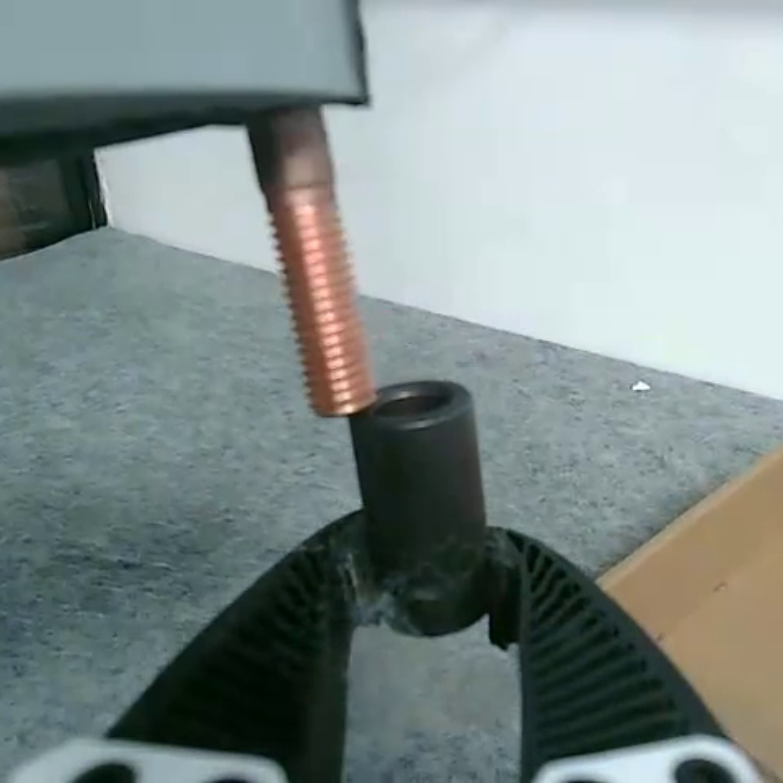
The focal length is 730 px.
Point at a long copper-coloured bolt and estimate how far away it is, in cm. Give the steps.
Position in the image: (287, 142)
Endpoints: (282, 112), (349, 413)
Size in pixels = √((349 − 282)² + (413 − 112)²) = 308 px
True size ≈ 4.2 cm
Distance from the camera = focal length × true size ÷ size in pixels = 730 × 4.2 ÷ 308 = 10.0 cm
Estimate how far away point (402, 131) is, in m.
0.510
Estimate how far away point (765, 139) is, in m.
0.398
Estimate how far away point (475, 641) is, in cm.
27.4
